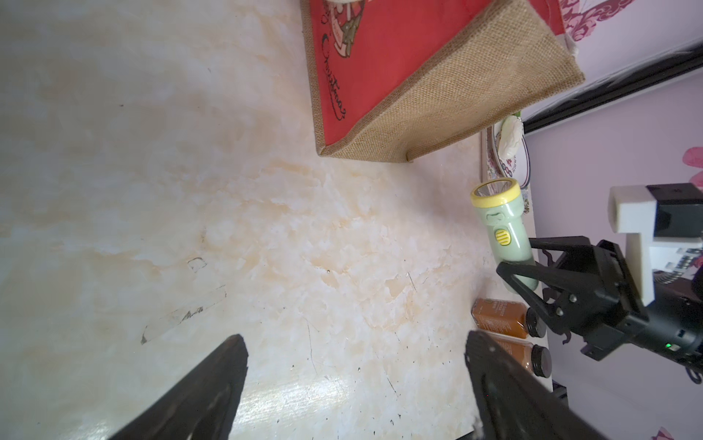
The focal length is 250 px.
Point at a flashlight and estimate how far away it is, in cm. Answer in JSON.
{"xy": [496, 196], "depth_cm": 23.6}
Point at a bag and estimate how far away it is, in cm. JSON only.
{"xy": [421, 70], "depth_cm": 19.9}
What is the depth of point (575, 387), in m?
0.656
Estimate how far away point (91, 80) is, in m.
0.211
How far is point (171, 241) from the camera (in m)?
0.226
